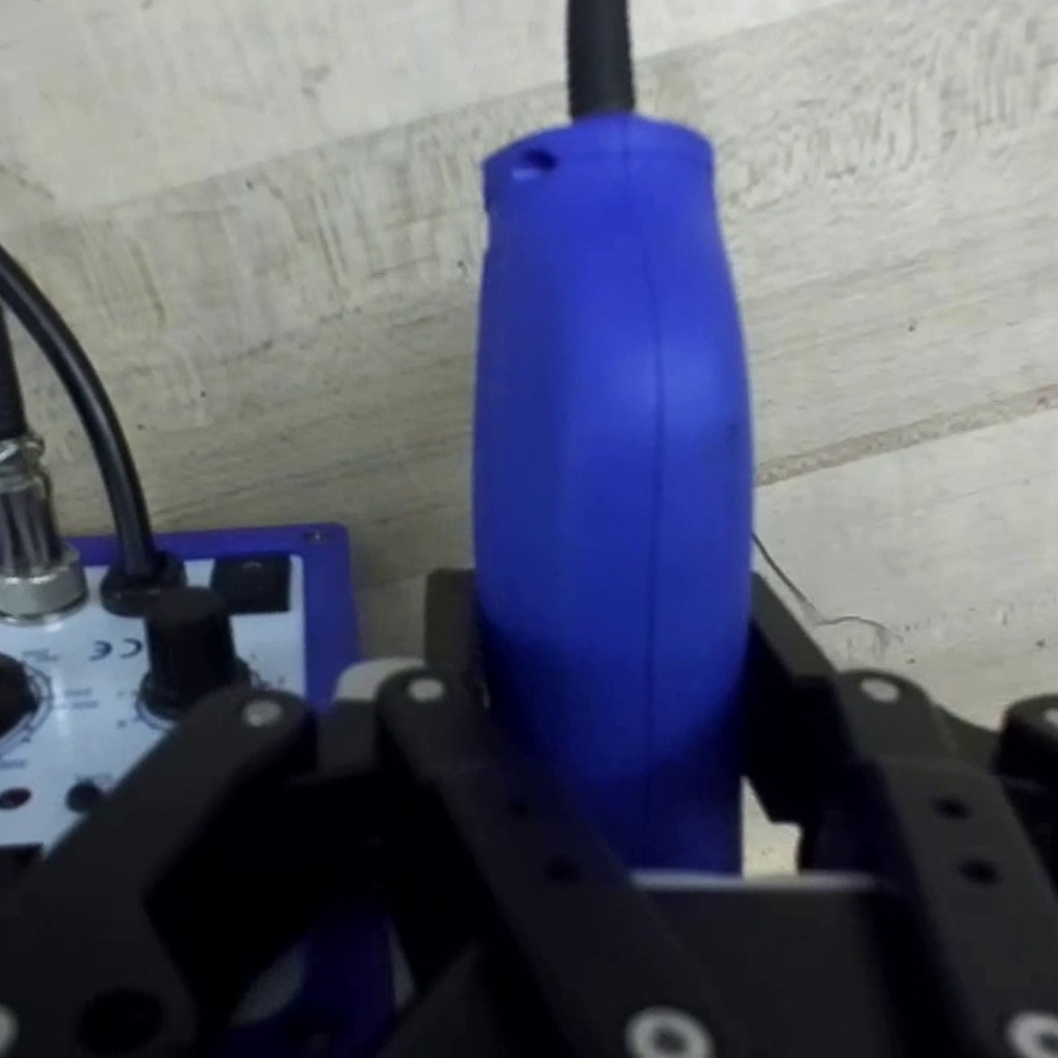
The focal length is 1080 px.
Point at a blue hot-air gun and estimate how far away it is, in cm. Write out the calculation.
Location: (610, 368)
Edge pixels: (473, 437), (751, 437)
Size in the image = 751 − 473 = 278 px
Physical size ≈ 3.4 cm
Depth = focal length × physical size ÷ size in the image = 1080 × 3.4 ÷ 278 = 13.2 cm
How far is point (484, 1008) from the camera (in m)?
0.082
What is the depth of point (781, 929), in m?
0.091
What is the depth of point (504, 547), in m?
0.136
